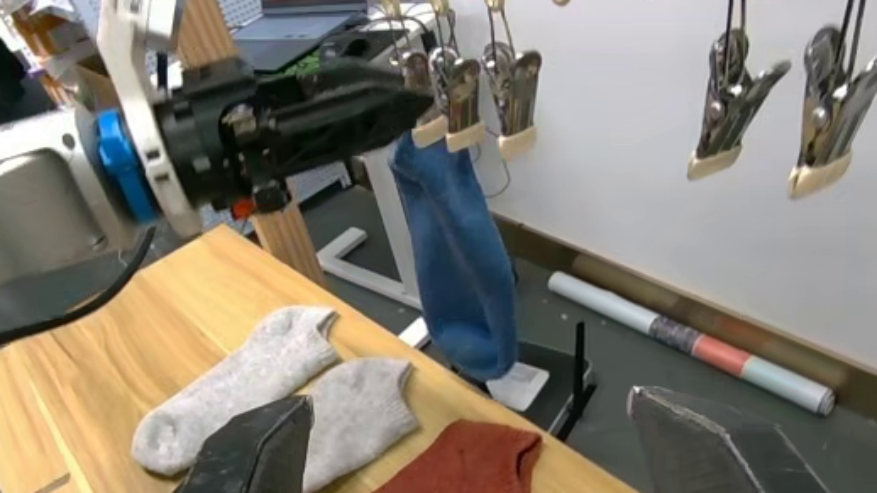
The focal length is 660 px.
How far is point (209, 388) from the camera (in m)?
0.516
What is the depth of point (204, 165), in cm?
27.3
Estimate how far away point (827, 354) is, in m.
1.107
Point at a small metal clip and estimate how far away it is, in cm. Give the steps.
Pixel: (840, 99)
Edges: (807, 76), (870, 106)
Apparent size = √((870 - 807)² + (106 - 76)²) = 70 px
Physical size ≈ 2.2 cm
Distance = focal length × physical size / apparent size = 660 × 2.2 / 70 = 20.7 cm
